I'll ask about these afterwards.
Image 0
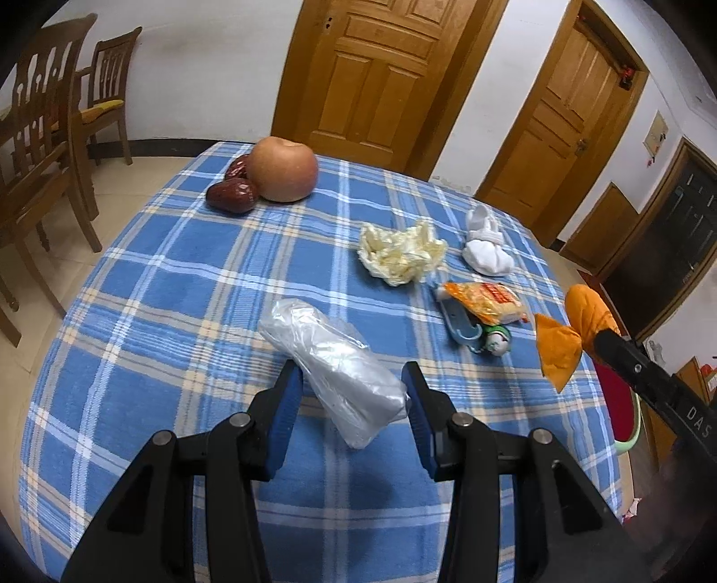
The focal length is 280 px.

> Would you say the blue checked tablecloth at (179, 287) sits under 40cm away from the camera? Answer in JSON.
{"value": true}
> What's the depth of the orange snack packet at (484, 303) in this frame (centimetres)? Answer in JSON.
{"value_cm": 20.0}
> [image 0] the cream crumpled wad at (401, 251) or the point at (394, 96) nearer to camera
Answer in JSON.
{"value": "cream crumpled wad at (401, 251)"}
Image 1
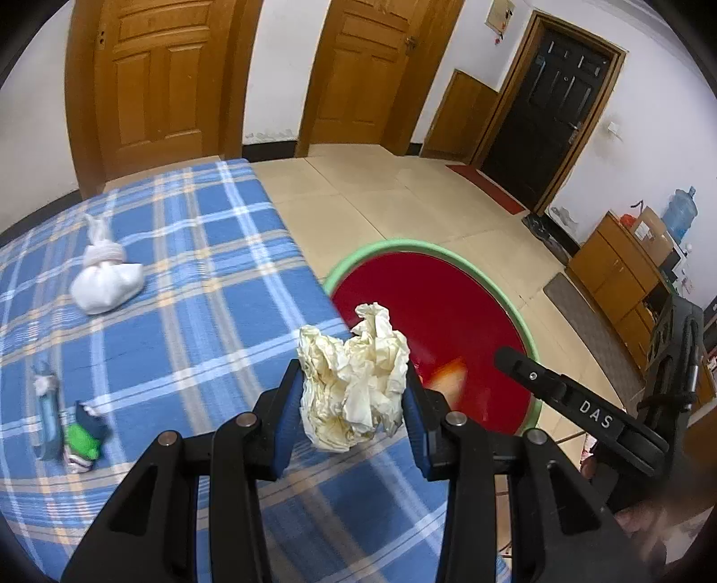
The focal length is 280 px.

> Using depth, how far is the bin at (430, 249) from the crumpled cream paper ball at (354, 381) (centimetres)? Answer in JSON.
{"value_cm": 23.5}
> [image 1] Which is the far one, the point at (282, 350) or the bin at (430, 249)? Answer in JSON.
{"value": "bin at (430, 249)"}
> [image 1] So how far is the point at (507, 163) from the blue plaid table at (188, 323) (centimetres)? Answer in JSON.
{"value_cm": 290.4}
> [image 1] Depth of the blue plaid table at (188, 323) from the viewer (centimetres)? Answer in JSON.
{"value_cm": 16.5}
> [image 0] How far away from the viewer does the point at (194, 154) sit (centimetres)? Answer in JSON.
{"value_cm": 130.8}
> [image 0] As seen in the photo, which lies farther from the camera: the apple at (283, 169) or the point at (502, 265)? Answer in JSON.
{"value": "point at (502, 265)"}
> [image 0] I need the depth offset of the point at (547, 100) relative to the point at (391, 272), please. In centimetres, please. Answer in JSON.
{"value_cm": 95.7}
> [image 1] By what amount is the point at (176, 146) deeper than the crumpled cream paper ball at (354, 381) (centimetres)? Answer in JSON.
{"value_cm": 108.2}
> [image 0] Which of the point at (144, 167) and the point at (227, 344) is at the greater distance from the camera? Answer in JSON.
{"value": "point at (144, 167)"}
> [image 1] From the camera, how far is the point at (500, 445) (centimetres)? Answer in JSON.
{"value_cm": 6.7}
